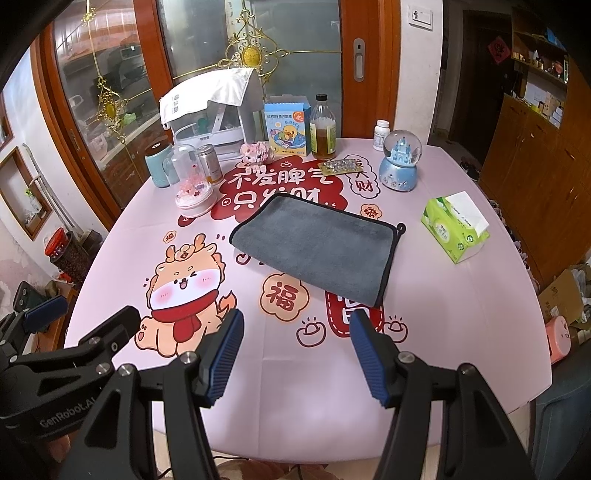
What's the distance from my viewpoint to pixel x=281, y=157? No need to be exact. It's 66 cm away.
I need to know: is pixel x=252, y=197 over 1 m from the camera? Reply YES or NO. NO
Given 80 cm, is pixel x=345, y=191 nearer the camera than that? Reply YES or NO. YES
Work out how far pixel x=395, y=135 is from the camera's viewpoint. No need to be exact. Its depth is about 45 cm.
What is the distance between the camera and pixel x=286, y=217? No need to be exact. Roughly 47 cm.
